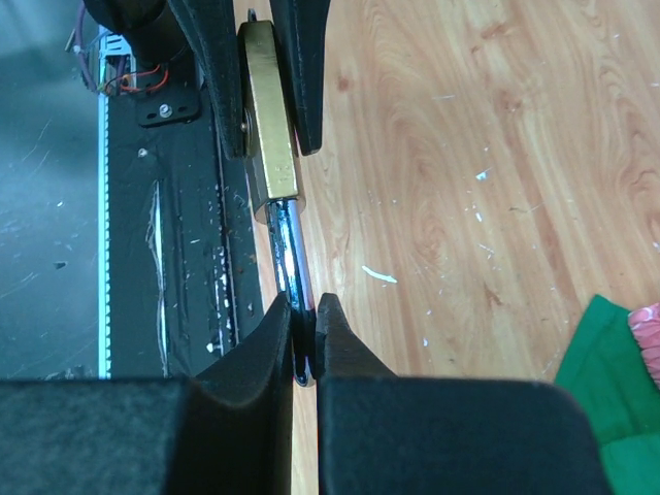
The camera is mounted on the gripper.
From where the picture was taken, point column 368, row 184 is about 17 inches away.
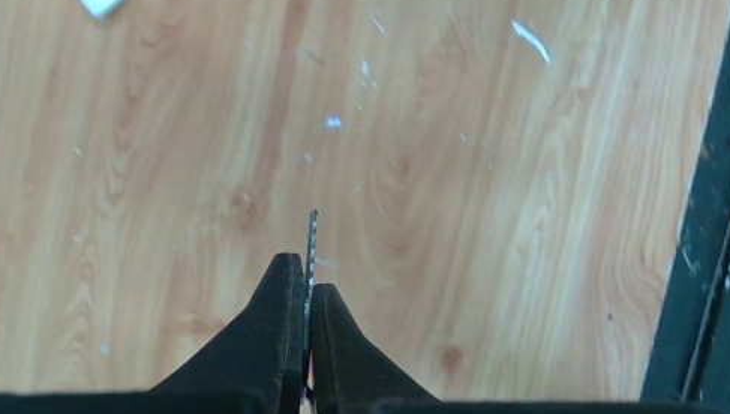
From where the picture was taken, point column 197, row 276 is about 18 inches away.
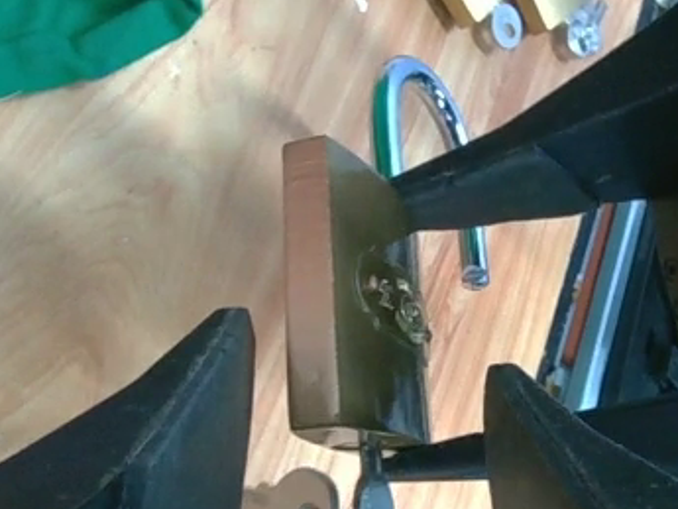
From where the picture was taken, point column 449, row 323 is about 12 inches away.
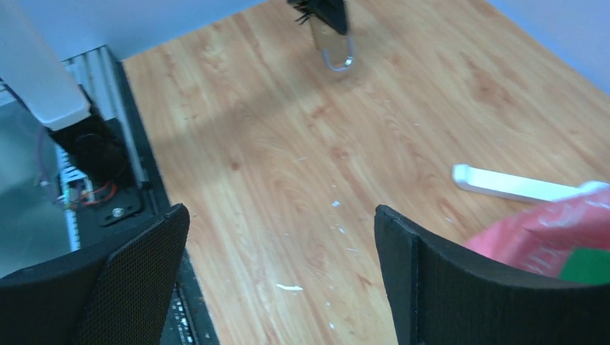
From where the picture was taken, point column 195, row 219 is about 20 inches away.
